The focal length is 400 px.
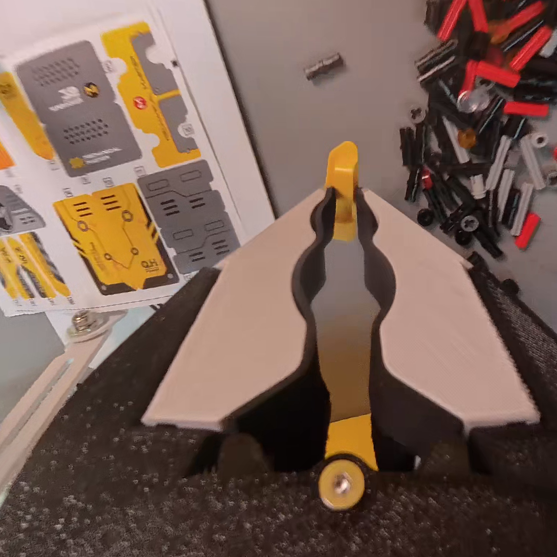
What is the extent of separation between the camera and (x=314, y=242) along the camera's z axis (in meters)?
0.104

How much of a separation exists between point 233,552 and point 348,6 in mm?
165

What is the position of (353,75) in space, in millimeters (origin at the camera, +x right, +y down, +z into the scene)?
(32, -85, 151)

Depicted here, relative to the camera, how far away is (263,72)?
16.4 centimetres

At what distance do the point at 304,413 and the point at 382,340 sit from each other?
0.020 m

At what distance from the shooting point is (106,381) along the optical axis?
3.11 inches

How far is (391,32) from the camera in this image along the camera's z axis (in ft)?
0.453

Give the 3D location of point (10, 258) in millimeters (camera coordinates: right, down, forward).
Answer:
(-149, -16, 266)

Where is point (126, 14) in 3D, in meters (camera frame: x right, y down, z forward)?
(-0.060, -0.111, 0.168)

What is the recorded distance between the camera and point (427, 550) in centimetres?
4.8

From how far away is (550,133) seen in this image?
5.30 inches

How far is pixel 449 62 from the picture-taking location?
0.131 m

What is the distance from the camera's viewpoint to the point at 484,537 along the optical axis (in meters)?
0.047

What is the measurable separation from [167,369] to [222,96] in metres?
0.133

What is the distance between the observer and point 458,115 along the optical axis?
139 millimetres
